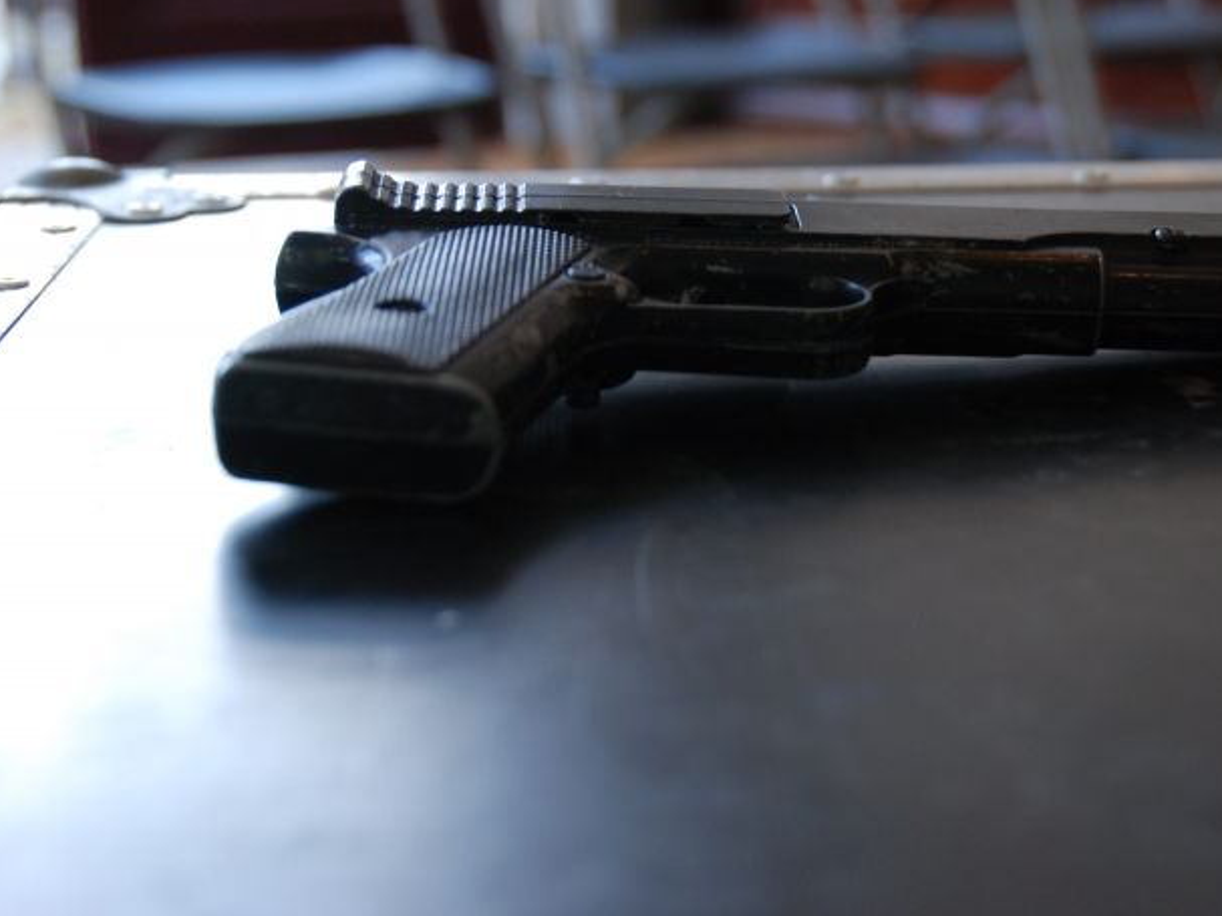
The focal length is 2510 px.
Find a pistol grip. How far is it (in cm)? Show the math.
Position in the image: (407, 369)
Edge pixels: (222, 458), (600, 292)
Size in pixels = √((600 − 222)² + (458 − 292)²) = 413 px
Actual size ≈ 7.0 cm
Distance = focal length × actual size / size in pixels = 2510 × 7.0 / 413 = 42.5 cm
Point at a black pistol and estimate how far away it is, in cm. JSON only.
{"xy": [713, 300], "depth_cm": 49.9}
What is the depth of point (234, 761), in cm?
35.8
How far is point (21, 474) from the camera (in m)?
0.444
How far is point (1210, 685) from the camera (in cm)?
37.5
